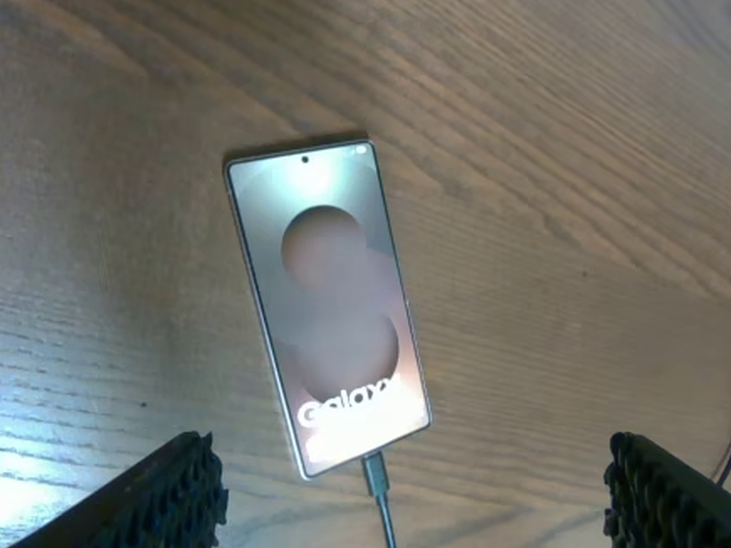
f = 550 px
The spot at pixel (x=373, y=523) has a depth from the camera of twelve inches.
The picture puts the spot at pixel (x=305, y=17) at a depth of eleven inches.
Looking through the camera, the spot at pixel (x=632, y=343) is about fifteen inches away.
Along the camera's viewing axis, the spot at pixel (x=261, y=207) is ten inches out.
